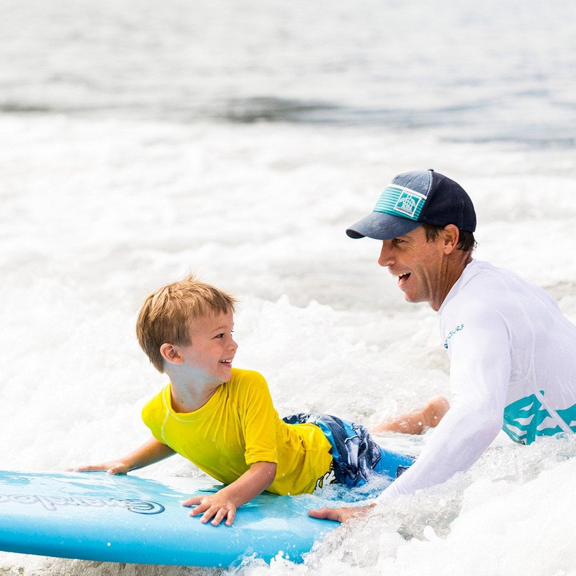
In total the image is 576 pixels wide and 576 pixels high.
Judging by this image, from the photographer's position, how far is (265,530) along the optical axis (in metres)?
5.23

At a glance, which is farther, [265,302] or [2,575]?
[265,302]

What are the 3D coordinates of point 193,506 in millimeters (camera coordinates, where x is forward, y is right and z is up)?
(5395, -296, -683)

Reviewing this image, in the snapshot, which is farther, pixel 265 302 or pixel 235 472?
pixel 265 302

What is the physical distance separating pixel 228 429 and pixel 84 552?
87cm

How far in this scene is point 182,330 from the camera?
17.9 feet

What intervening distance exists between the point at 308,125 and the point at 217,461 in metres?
19.3

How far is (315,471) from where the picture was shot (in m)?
5.98

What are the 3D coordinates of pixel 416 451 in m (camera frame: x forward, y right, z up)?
(6.96, 0.52, -0.66)

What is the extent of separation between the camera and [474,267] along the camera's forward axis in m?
5.49

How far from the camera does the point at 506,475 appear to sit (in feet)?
18.1

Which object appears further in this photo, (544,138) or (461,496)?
(544,138)

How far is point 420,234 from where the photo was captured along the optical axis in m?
5.55

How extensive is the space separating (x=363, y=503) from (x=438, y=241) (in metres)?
0.92

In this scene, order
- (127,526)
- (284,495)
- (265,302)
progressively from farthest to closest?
(265,302), (284,495), (127,526)

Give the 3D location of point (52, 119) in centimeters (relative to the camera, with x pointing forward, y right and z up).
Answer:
(2645, -361, 259)

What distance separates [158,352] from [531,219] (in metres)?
10.1

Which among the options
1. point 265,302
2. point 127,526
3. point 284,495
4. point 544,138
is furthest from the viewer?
point 544,138

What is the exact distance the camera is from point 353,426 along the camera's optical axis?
6.35 meters

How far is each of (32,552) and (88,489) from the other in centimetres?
74

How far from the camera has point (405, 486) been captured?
4.88 metres

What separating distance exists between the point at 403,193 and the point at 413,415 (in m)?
2.33

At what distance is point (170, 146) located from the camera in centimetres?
2275
